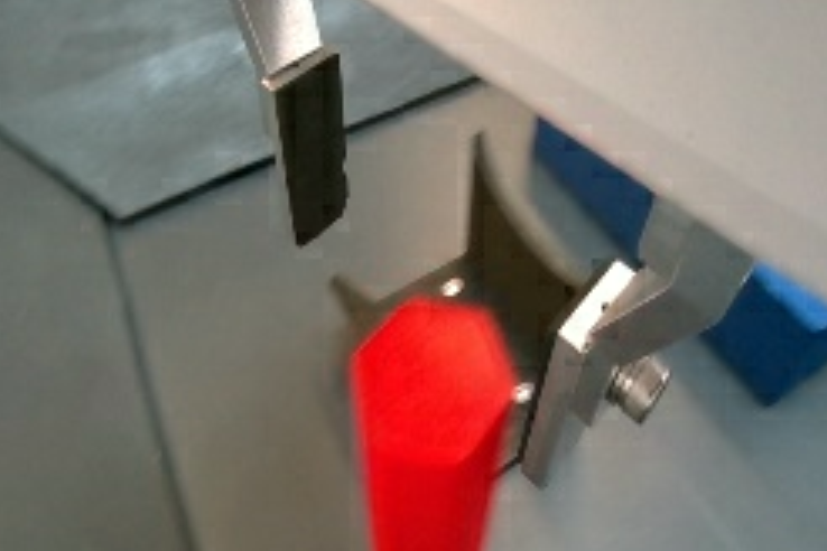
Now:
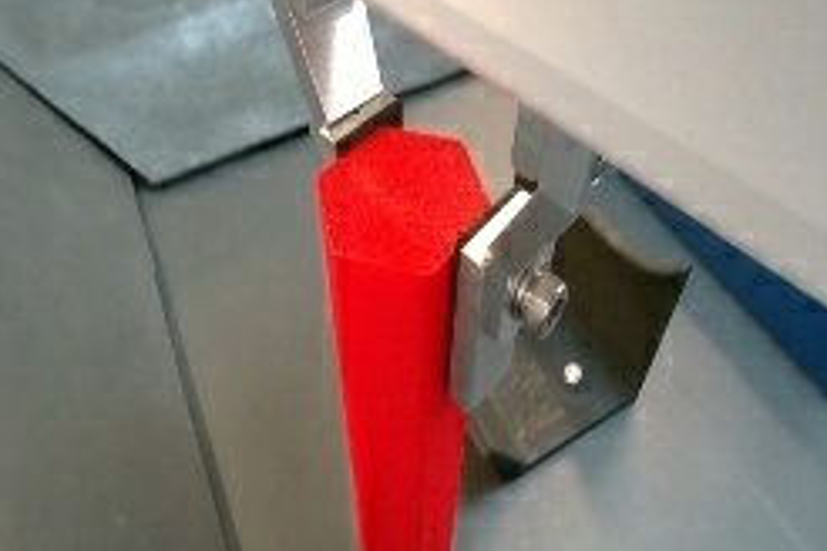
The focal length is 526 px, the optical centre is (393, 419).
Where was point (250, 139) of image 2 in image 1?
[217, 170]
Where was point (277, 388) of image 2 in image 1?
[242, 416]
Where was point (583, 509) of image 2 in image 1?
[533, 522]
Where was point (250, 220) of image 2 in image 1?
[217, 250]
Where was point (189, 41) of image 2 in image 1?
[155, 79]
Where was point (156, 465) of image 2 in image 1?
[122, 498]
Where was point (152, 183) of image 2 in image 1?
[121, 217]
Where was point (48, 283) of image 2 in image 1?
[16, 326]
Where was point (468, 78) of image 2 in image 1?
[430, 102]
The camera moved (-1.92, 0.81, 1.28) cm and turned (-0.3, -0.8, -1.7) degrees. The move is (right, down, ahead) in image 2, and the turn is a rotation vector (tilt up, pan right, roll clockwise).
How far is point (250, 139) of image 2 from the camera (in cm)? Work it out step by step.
Match in image 1: (217, 170)
Lens distortion: small, but non-square pixels can throw off triangulation
Depth by eye ≈ 40.1 cm
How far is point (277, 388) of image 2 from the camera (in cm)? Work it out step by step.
Match in image 1: (242, 416)
Lens distortion: small
Corrected for the turn = (242, 416) rotated by (0.3, 0.8, 1.7) degrees = (250, 409)
Shift in x = 250 − 277 = -27 px
Pixels from centre = 250 − 393 = -143 px
Depth = (focal length × move right − pixels from centre × move ahead) ÷ shift = (526 × (-1.92) − (-143) × 1.28) ÷ (-27) = (-1009.92 − (-183.04)) ÷ (-27) = -826.88 ÷ (-27) = 30.6 cm
